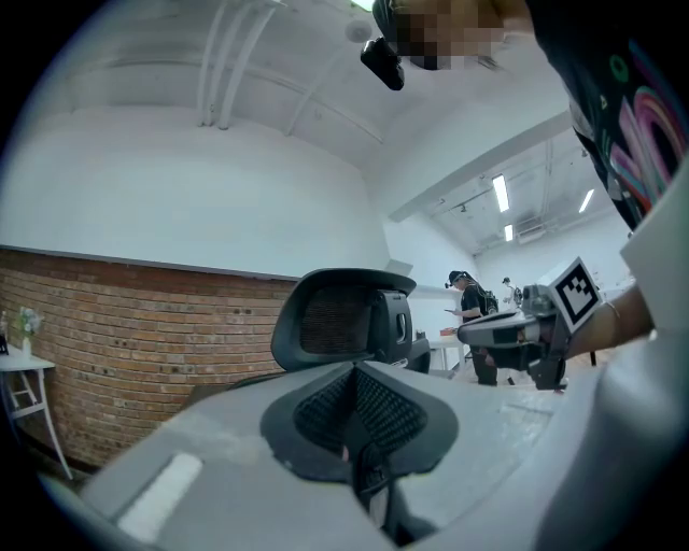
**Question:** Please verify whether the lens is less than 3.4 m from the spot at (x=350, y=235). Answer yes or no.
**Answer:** Yes.

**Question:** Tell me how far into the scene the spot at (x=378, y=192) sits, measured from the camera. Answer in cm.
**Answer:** 165.7 cm.

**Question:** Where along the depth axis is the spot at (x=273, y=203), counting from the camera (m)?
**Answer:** 1.101 m.

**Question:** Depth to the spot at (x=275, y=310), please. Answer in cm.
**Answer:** 100.8 cm.

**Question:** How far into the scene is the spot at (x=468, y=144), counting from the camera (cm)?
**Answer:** 86.6 cm.

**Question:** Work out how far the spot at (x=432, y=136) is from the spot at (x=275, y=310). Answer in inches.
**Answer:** 78.1 in.

